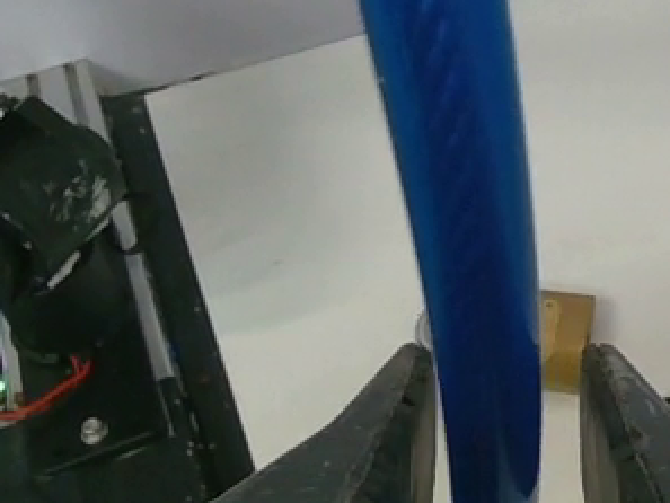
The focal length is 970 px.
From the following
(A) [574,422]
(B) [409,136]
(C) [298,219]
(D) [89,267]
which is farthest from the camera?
(C) [298,219]

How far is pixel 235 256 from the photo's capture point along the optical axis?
643 millimetres

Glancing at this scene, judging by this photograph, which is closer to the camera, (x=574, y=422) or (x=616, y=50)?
(x=574, y=422)

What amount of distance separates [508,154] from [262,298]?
1.744ft

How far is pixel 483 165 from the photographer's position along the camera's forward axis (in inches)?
3.33

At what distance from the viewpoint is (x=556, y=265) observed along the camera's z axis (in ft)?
1.933

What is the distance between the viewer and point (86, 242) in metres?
0.561

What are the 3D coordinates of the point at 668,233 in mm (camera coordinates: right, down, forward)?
(211, -11, 591)

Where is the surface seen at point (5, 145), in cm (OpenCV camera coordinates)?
(-15.8, -5.2, 51.0)

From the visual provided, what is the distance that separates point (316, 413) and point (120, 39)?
0.431 metres

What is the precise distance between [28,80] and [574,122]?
0.443 m

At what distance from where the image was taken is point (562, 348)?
0.521m

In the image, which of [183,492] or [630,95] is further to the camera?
[630,95]

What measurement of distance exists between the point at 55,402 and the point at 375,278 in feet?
0.634

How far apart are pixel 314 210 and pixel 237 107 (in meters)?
0.142

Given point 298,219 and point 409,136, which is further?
point 298,219

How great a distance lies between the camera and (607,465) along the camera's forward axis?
9.8 cm

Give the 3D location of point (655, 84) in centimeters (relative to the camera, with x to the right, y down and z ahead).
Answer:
(23.9, -12.5, 69.7)

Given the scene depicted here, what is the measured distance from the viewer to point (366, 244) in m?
0.631

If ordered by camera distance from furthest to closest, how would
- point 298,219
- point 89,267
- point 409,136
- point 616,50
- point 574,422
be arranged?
1. point 616,50
2. point 298,219
3. point 89,267
4. point 574,422
5. point 409,136

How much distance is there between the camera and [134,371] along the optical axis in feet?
1.885

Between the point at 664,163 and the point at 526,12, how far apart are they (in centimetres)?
21.8

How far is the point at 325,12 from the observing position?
87.6 cm
